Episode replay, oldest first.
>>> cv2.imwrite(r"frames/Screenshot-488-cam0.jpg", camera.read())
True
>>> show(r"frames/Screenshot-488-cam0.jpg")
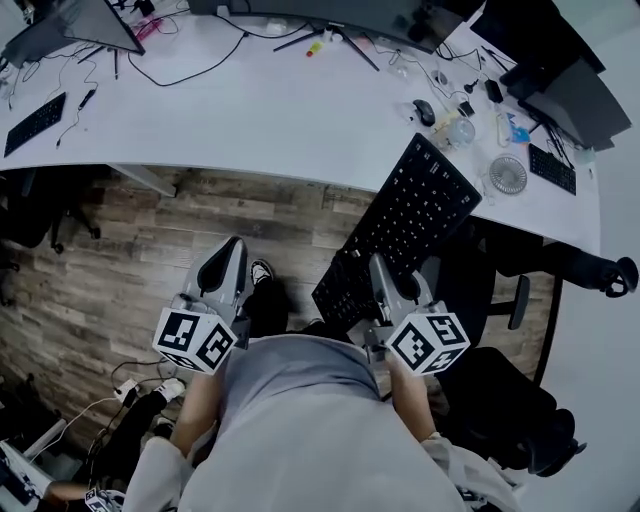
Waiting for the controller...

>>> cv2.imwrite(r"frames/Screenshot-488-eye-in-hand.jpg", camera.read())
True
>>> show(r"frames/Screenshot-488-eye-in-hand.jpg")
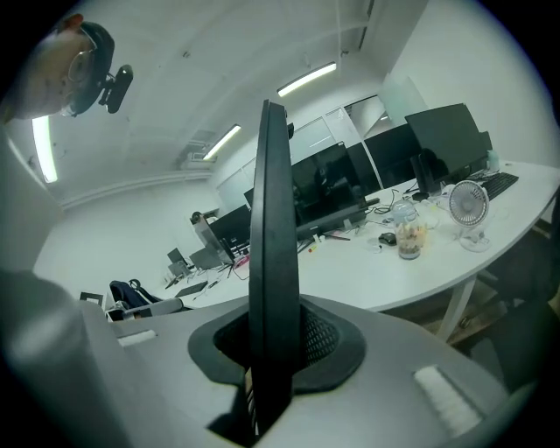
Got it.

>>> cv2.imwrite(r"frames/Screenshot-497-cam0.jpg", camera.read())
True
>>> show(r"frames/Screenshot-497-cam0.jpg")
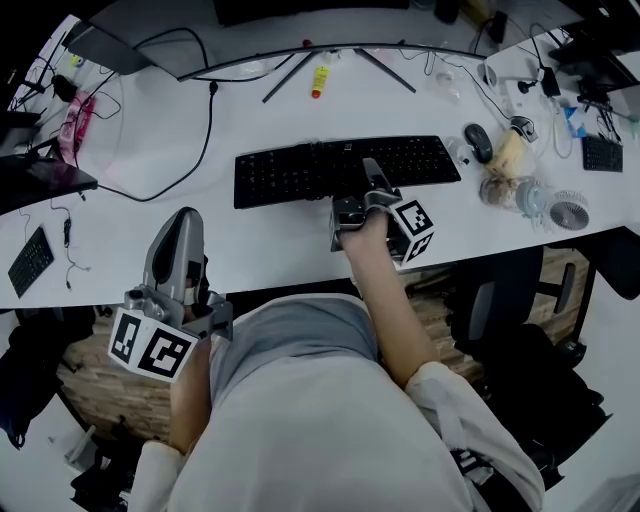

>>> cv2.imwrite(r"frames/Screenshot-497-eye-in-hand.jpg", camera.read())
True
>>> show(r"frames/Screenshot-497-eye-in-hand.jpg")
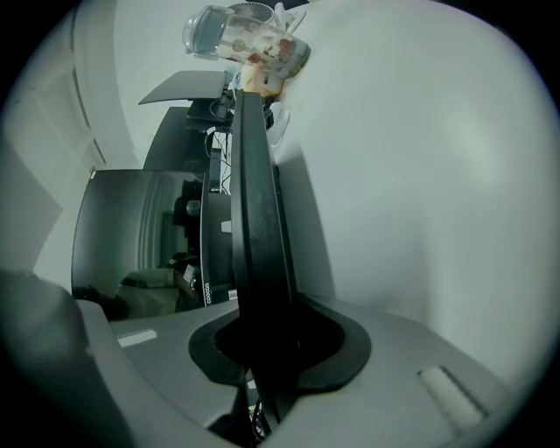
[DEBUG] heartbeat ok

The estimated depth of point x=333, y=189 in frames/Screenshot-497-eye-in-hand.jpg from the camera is 0.1 meters.
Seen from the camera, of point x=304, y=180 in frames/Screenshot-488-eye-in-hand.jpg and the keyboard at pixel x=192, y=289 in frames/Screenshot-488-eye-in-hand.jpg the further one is the keyboard at pixel x=192, y=289 in frames/Screenshot-488-eye-in-hand.jpg.
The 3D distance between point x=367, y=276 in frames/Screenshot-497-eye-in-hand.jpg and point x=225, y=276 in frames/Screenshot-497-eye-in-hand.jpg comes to 0.4 meters.
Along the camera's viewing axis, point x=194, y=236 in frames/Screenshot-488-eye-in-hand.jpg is 3.1 meters out.
